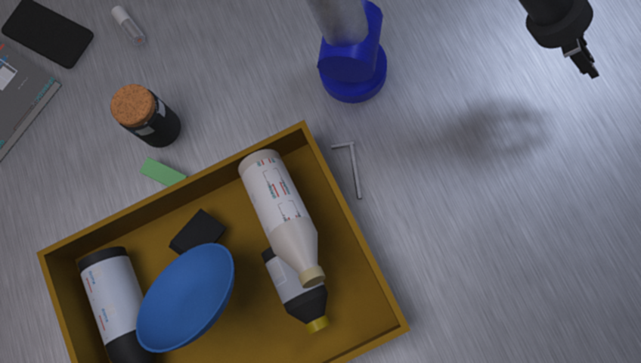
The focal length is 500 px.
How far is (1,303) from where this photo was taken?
29.09 inches

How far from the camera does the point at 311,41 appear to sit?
783mm

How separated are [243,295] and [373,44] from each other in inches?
15.00

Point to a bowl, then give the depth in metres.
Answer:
(186,299), 0.648 metres

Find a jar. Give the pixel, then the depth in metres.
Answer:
(145, 116), 0.668 metres

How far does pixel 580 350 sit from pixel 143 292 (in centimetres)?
59.1

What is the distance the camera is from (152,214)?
2.343ft

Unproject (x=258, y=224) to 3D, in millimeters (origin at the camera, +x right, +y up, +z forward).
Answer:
(-88, -62, 721)

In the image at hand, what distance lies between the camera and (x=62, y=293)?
0.669m

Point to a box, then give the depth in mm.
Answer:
(197, 233), 685 mm

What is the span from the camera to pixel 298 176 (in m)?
0.731

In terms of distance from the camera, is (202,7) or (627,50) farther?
(202,7)

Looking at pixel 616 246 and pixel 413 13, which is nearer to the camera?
pixel 616 246

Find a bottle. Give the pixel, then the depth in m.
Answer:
[295, 296], 0.634 m

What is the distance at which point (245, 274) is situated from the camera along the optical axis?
2.318ft

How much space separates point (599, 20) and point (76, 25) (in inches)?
32.17

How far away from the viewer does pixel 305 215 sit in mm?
617

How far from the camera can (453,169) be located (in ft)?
2.335

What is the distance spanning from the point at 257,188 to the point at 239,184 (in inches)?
4.43

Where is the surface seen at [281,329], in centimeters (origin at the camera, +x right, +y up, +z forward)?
(-5.3, -20.1, 68.4)

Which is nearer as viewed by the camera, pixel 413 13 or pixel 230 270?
pixel 230 270
